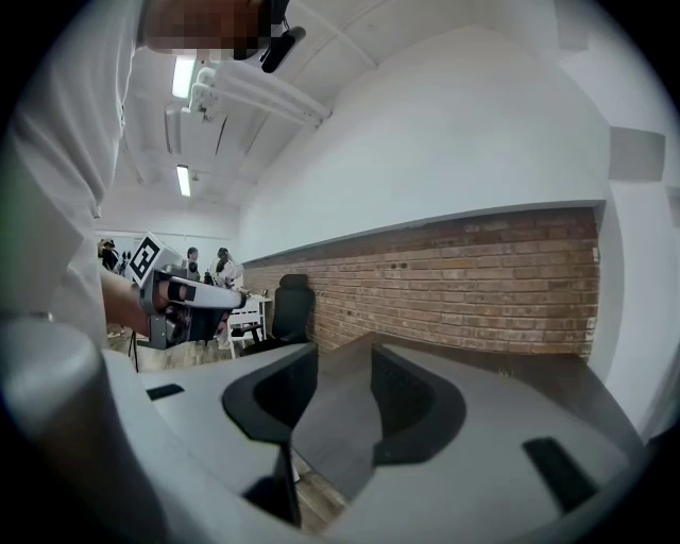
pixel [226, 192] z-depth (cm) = 344
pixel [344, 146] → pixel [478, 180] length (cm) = 105
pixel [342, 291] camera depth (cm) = 132
